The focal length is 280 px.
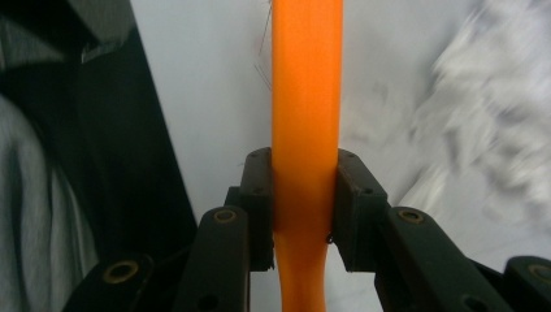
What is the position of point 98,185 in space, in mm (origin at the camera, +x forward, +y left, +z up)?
(295, 186, -31)

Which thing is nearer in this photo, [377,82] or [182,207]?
[377,82]

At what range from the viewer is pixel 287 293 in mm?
102

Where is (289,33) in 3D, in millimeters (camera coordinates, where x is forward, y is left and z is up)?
(82, -4, 36)

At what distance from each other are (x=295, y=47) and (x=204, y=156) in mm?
139

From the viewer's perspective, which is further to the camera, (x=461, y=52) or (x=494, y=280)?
(x=461, y=52)

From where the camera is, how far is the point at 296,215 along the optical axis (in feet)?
0.30

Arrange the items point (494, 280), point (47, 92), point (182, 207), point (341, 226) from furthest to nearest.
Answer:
point (47, 92) → point (182, 207) → point (341, 226) → point (494, 280)

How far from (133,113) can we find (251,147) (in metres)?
0.17

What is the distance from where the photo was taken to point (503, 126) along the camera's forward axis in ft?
0.58

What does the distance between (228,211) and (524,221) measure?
0.19 m

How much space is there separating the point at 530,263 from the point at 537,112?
6.57 inches

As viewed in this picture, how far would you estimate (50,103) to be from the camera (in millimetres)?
306

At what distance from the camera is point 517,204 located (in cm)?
17.0

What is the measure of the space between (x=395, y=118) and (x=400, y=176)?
0.04m

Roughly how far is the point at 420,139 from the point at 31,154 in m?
0.34

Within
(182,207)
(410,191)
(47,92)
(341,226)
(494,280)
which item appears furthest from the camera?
(47,92)

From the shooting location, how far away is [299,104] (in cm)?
8.6

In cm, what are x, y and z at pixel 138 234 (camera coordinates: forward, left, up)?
(28.8, 14.0, -8.1)

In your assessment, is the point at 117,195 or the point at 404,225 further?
the point at 117,195

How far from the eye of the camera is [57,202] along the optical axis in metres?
0.28

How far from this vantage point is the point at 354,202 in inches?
2.97

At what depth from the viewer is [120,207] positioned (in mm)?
292
